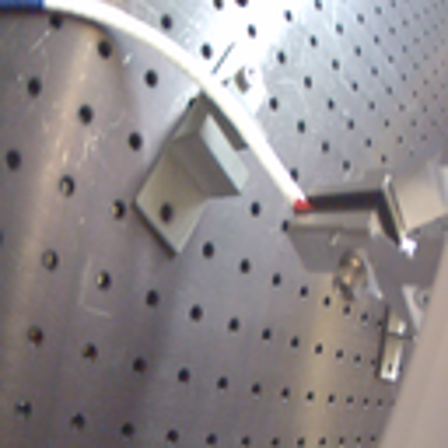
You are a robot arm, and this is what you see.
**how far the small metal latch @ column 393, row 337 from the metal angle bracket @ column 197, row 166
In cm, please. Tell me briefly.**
approx 19.7 cm

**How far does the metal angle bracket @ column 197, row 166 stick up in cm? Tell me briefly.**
It's 2.6 cm tall.

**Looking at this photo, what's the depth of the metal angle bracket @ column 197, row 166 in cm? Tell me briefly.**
Depth: 15.9 cm.

